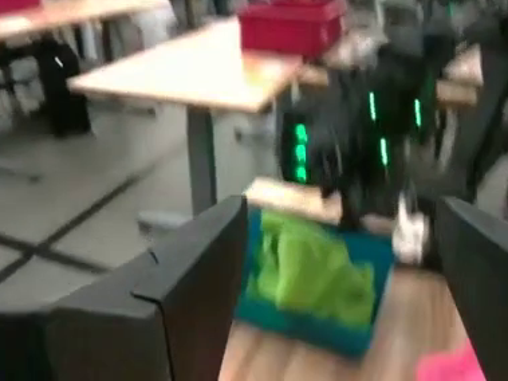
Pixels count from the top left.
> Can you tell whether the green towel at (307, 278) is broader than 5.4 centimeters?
Yes
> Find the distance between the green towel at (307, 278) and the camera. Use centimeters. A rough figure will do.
57
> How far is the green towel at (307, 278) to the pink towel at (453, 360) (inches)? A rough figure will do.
9
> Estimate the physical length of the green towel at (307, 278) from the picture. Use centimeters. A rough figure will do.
17
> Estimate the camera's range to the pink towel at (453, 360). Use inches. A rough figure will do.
22
